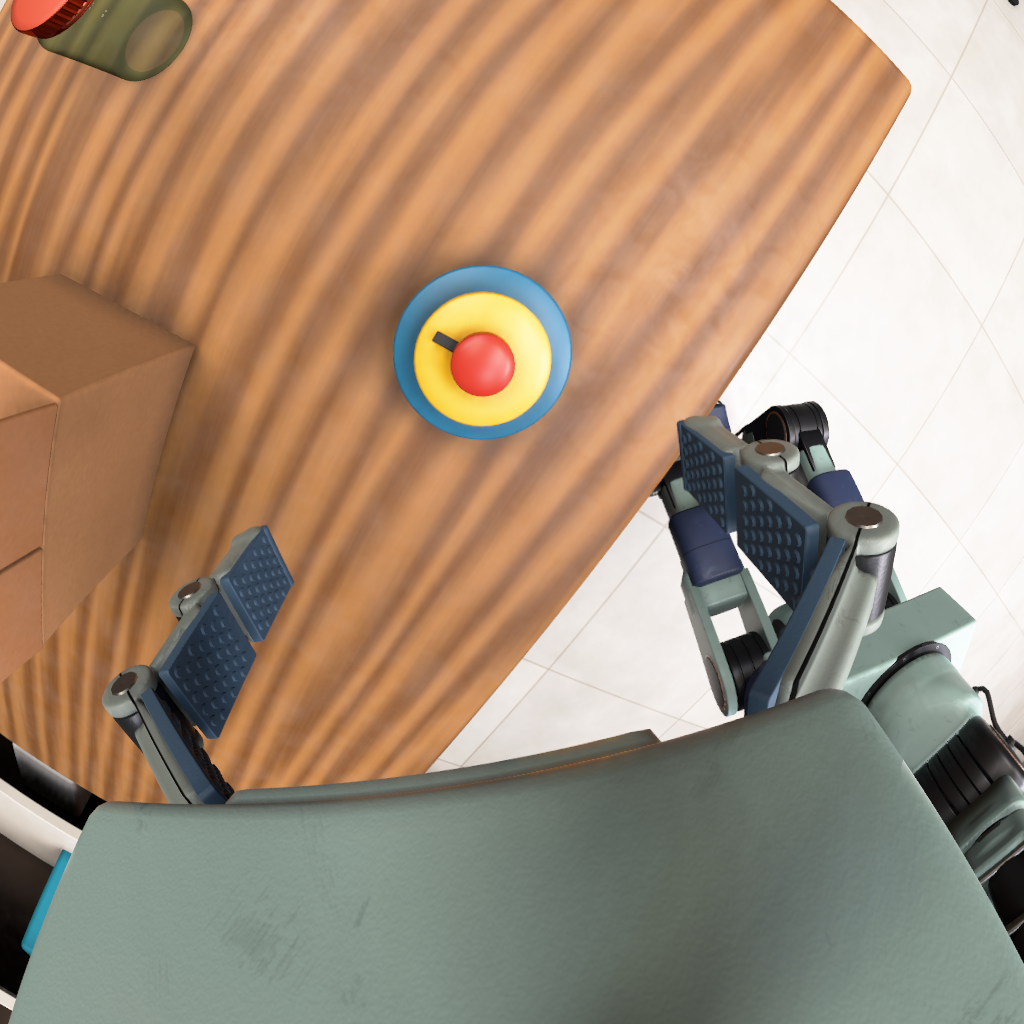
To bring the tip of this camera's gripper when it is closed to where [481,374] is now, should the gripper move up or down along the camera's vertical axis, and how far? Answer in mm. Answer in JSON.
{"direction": "up", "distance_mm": 86}

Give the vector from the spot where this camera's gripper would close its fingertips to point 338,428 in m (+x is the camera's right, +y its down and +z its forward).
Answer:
(-0.132, -0.068, 0.256)

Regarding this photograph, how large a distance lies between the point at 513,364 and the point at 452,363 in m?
0.039

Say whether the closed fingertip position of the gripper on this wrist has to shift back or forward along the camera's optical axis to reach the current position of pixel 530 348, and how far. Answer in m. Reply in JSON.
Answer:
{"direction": "forward", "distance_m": 0.174}

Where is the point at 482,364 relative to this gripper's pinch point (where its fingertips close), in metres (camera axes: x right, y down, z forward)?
(-0.006, -0.092, 0.160)

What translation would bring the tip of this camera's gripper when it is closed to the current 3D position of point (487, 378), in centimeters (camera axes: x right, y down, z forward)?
(-0.3, -8.3, 16.4)

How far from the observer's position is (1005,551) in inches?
64.31

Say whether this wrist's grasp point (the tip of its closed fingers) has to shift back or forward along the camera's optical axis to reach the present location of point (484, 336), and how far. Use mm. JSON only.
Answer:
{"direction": "forward", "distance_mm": 155}

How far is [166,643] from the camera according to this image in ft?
0.377

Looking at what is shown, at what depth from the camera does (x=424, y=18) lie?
28.0 centimetres

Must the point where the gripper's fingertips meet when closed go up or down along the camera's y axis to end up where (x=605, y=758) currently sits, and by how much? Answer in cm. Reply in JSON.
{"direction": "down", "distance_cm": 2.5}

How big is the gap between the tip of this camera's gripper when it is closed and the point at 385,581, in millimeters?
347

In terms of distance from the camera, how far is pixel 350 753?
1.981 ft

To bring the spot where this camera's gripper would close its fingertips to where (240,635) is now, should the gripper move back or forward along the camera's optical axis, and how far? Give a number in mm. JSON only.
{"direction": "back", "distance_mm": 34}

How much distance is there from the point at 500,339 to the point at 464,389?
0.040 metres

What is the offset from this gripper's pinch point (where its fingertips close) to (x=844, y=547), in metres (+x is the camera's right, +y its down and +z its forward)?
(0.077, 0.009, -0.081)

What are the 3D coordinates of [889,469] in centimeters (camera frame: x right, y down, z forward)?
(122.4, -13.8, 142.3)

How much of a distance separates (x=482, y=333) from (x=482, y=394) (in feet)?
0.131

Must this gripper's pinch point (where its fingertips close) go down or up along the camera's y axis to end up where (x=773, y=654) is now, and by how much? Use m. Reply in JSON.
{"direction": "down", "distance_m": 0.023}

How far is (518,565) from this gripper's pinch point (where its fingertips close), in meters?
0.328
